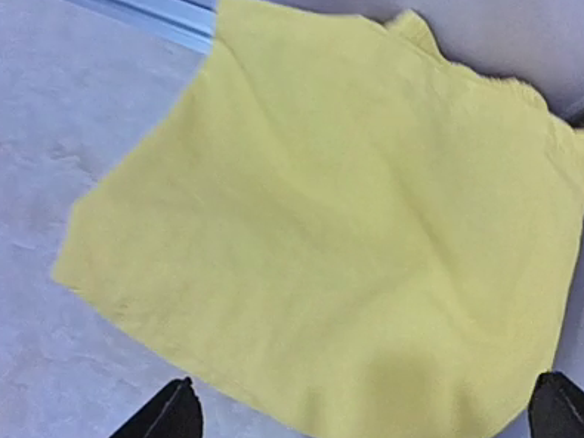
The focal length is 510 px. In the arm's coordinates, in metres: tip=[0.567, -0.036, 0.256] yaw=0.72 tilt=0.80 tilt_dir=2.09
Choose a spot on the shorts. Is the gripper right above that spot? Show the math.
Shorts: pixel (345, 240)
Where the gripper would land: (298, 356)
Error right in the picture ≈ 0.027 m
Error up in the picture ≈ 0.067 m
Picture right, in the arm's axes = (cos(yaw), sin(yaw)) = (cos(0.72), sin(0.72)) = (0.752, 0.659)
Picture up, in the arm's axes = (-sin(yaw), cos(yaw)) = (-0.659, 0.752)
Move = error right * picture right + error up * picture up = 0.027 * (0.752, 0.659) + 0.067 * (-0.659, 0.752) = (-0.024, 0.068) m
Target = tip + move = (0.567, -0.036) + (-0.024, 0.068) = (0.543, 0.032) m
Length of the move = sqrt((-0.024)^2 + 0.068^2) = 0.072 m
Lined up (within 0.02 m)? 0.072 >= 0.02, so no
